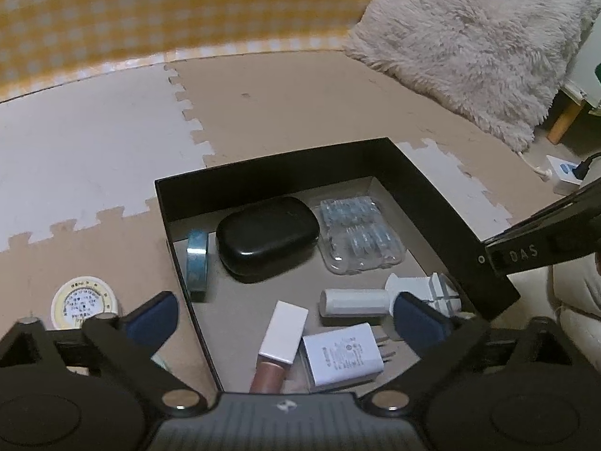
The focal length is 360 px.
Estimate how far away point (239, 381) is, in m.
0.206
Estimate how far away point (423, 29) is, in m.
0.463
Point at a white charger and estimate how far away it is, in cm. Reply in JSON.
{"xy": [344, 354], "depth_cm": 20.5}
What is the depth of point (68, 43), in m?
0.389
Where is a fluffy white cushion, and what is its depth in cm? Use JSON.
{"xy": [472, 19], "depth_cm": 41.2}
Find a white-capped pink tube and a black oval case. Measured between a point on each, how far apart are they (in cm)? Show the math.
White-capped pink tube: pixel (280, 342), depth ≈ 19.8 cm
Black oval case: pixel (268, 237), depth ≈ 25.2 cm
Offset across the image ≈ 5.9 cm
Depth offset = 25.2 - 19.8 = 5.4 cm
Total distance = √(offset across the image² + depth offset²) = √(5.9² + 5.4²) = 8.0 cm
